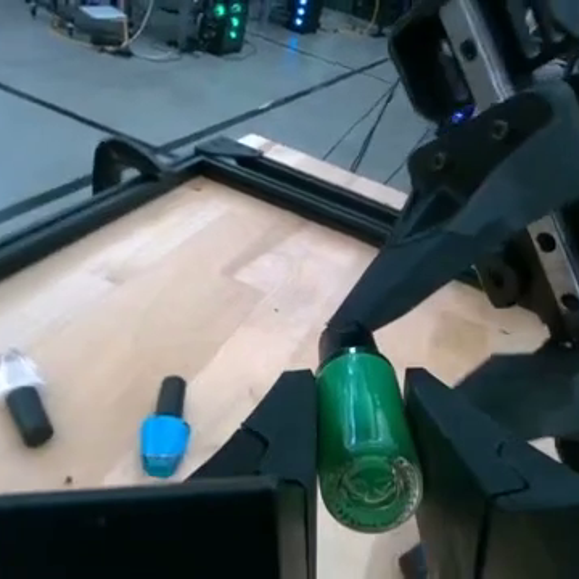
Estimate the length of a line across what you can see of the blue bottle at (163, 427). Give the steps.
Real size ≈ 2.5 cm
Opposite edges: (140, 428), (188, 426)
Size in the image = √((188 - 140)² + (428 - 426)²) = 48 px
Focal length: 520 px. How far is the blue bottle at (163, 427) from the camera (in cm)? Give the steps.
Distance from the camera = focal length × real size / size in the image = 520 × 2.5 / 48 = 27.1 cm
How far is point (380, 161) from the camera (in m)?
3.207
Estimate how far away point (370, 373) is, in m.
0.099
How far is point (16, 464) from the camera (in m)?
0.259
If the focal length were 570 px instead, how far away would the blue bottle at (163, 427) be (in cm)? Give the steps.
Distance from the camera = focal length × real size / size in the image = 570 × 2.5 / 48 = 29.7 cm
